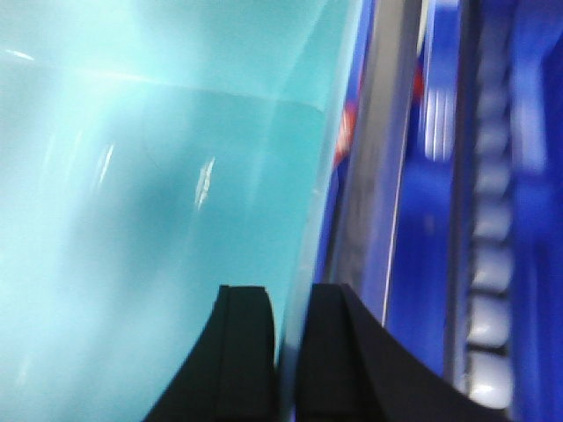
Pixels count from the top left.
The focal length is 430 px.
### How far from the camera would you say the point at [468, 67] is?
About 38.9 centimetres from the camera.

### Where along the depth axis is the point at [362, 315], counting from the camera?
About 9.8 centimetres from the camera.

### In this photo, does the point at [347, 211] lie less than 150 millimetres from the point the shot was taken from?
no

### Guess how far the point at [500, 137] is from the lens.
Looks like 35.9 centimetres.

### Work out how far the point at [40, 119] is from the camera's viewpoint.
Around 24.7 centimetres.

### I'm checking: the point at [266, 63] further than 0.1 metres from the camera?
yes

